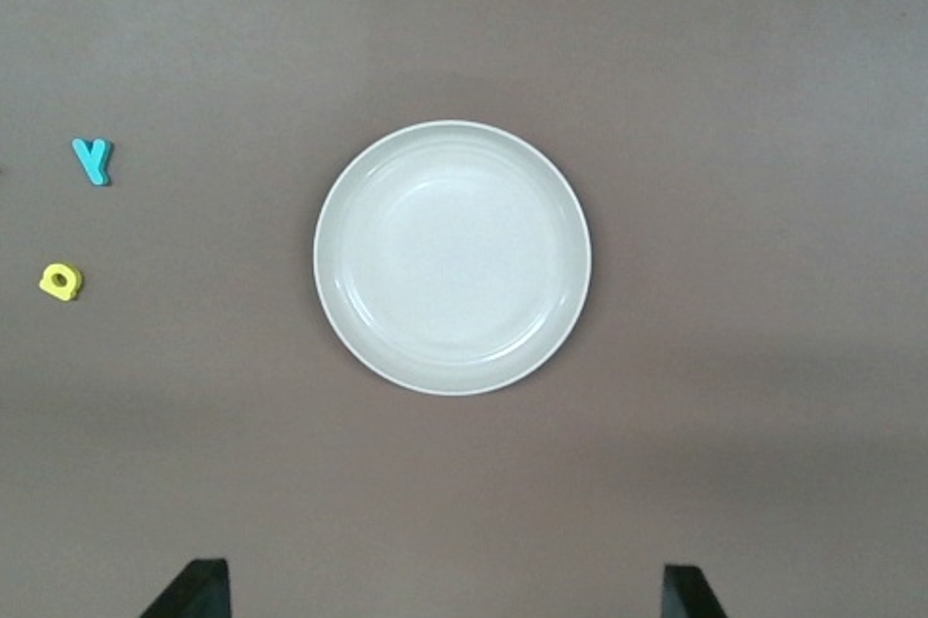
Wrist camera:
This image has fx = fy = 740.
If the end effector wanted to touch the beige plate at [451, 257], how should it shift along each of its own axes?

Left by 2.2 cm, up by 5.6 cm, forward by 39.3 cm

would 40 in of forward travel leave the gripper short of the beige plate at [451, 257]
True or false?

False

